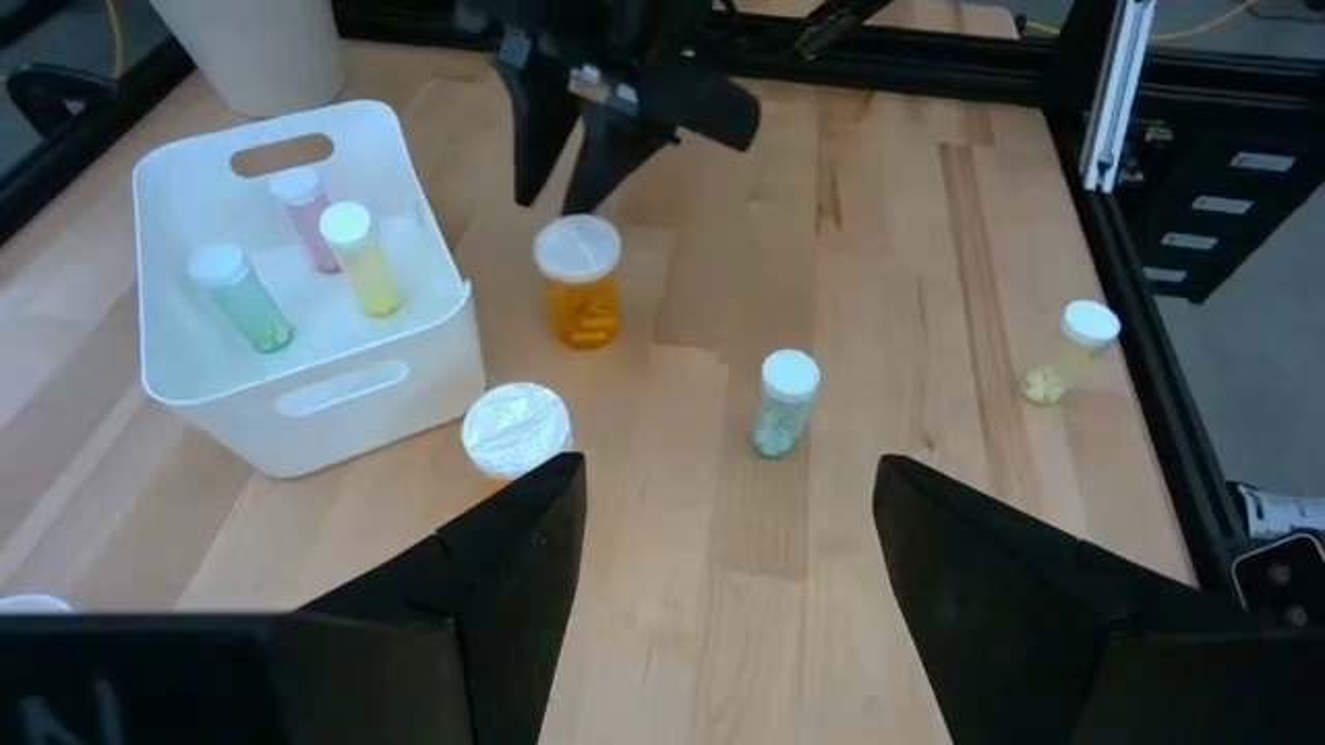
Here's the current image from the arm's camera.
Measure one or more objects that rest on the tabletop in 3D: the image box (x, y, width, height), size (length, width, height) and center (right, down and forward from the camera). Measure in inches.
- clear yellow vial: [1021, 300, 99, 106], [1.0, 0.8, 2.5], [8.5, -0.3, 14.1] in

